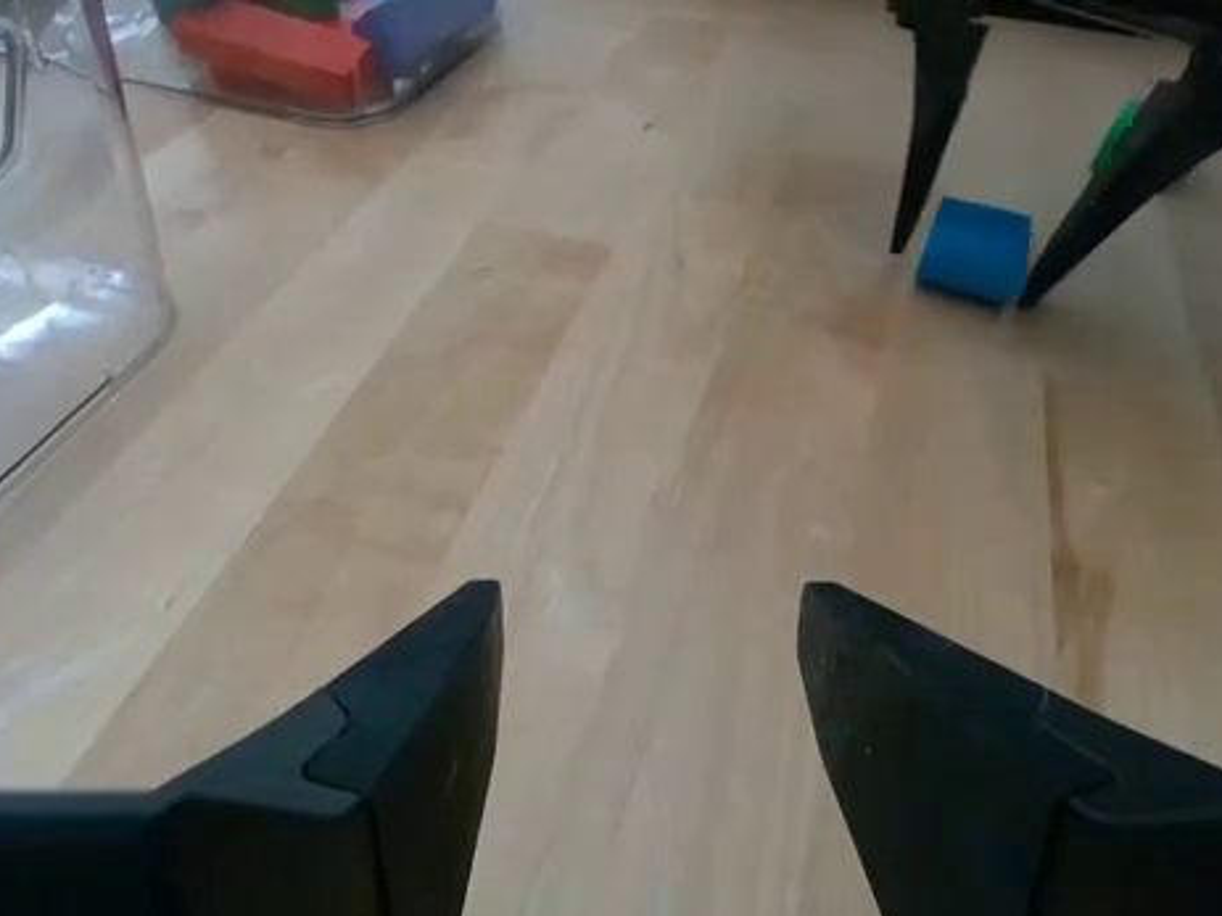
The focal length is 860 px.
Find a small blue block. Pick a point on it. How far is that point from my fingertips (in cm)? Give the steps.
Where the fingertips would meet: pixel (648, 634), depth: about 11.0 cm
Small blue block: pixel (975, 260), depth: about 26.5 cm
Ahead = object depth - fingertip depth = 26.5 - 11.0 = 15.5 cm
Right of the fingertips: about 11.6 cm
Down from the fingertips: about -8.9 cm
Distance = sqrt(ahead^2 + right^2 + down^2) = sqrt(15.5^2 + 11.6^2 + (-8.9)^2) = 21.3 cm
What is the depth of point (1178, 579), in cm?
19.9
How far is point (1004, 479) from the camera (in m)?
0.220
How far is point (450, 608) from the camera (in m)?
0.098
